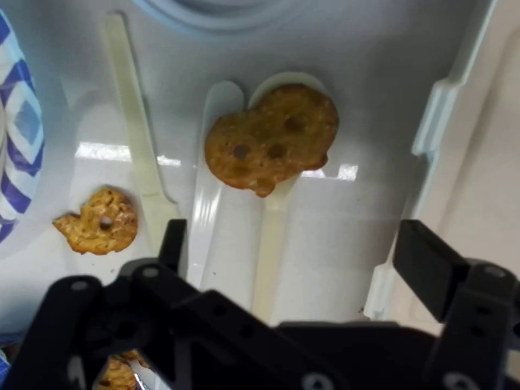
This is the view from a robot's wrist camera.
> For my lab report, what is the width of the cookie @ (269, 141)? (in m) Round it.
About 0.04 m.
> longest dimension the cookie @ (269, 141)
(in m) Round it.
About 0.06 m.
